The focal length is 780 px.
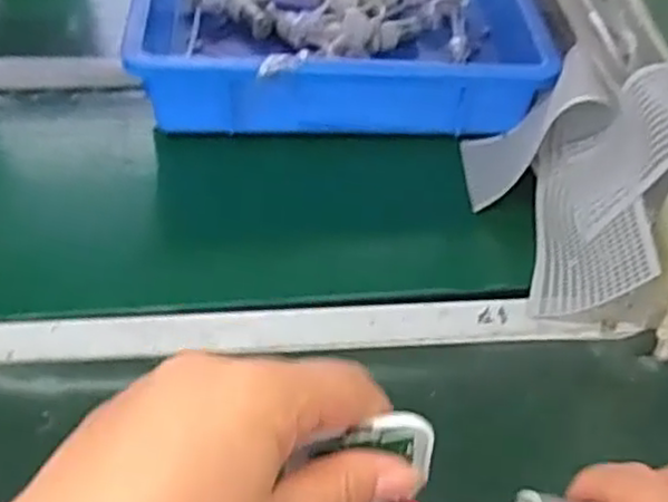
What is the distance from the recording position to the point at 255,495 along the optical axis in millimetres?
198

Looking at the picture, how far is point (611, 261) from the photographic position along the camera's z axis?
0.56m

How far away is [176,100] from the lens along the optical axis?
703 mm

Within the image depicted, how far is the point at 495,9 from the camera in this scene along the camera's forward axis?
91.4cm

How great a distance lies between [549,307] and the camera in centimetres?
58.2

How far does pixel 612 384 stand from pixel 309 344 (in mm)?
222

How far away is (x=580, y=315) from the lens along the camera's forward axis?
1.913 ft

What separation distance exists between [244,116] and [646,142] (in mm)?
331

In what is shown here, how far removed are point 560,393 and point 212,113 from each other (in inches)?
14.83

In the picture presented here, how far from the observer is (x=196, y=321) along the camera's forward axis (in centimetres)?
57.0

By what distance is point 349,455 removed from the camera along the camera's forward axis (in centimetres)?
23.2

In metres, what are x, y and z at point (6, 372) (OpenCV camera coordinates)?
(-0.222, 0.086, 0.540)

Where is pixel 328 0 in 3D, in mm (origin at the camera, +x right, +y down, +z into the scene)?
(-2, -249, 844)

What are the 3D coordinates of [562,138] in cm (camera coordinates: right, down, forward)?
(20.0, -9.3, 68.1)

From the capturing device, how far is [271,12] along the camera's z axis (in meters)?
0.84
